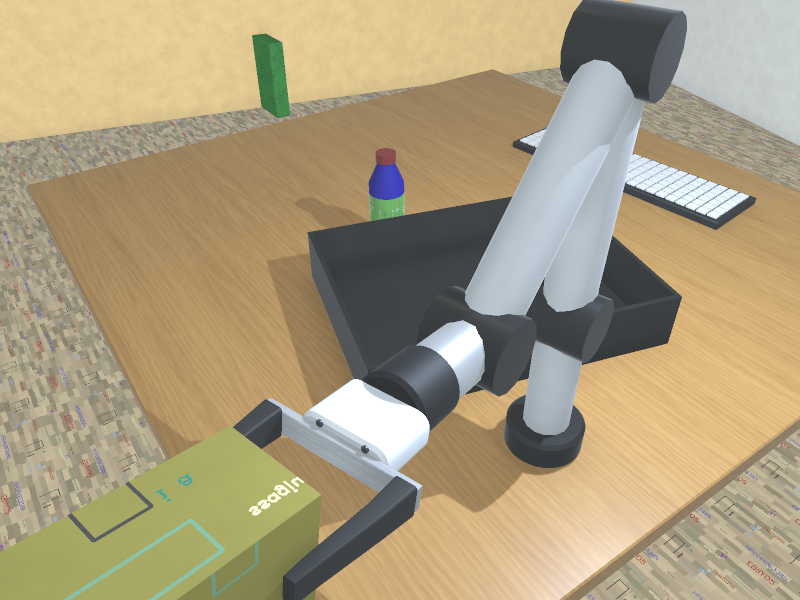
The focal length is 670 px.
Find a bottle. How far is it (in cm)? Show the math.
Location: (386, 187)
Edge pixels: (386, 148), (386, 217)
Span in the image = 217 − 148 = 69 px
Actual span ≈ 10.0 cm
Depth = focal length × actual span / span in the image = 670 × 10.0 / 69 = 97.1 cm
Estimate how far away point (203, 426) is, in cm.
75.2
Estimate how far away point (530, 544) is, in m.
0.631
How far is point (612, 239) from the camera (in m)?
0.922
